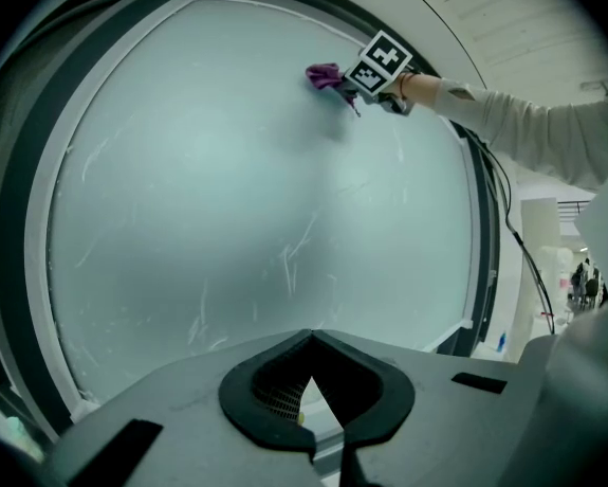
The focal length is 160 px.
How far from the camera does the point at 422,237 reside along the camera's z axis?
0.42 meters

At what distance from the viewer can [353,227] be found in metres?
0.32

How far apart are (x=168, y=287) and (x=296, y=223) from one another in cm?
22.5

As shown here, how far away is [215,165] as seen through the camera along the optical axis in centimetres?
21.9

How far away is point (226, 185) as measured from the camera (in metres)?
0.23

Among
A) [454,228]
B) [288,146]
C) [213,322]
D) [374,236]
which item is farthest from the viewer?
[454,228]

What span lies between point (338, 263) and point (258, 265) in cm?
15.0

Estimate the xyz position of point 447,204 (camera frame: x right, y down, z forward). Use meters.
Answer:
(0.590, -0.167, 0.519)

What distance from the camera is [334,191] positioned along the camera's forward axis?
29.9cm

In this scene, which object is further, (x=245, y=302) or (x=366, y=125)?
(x=366, y=125)

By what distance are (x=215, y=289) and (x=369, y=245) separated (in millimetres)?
307

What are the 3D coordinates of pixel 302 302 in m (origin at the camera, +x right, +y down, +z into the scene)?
(-0.002, 0.104, 0.272)

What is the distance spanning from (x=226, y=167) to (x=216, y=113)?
110 millimetres

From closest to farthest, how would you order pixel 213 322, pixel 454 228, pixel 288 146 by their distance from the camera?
1. pixel 213 322
2. pixel 288 146
3. pixel 454 228

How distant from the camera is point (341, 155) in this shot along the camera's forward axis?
307mm

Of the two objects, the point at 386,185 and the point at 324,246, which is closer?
the point at 324,246

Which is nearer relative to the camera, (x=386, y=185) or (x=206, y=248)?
(x=206, y=248)

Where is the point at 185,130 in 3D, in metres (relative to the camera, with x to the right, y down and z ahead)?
(-0.192, -0.186, 0.197)

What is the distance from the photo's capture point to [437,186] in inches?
18.85

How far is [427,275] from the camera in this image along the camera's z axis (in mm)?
444

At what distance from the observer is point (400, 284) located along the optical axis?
1.245 feet

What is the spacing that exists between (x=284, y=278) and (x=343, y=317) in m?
0.15

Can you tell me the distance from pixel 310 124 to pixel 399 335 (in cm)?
58.7
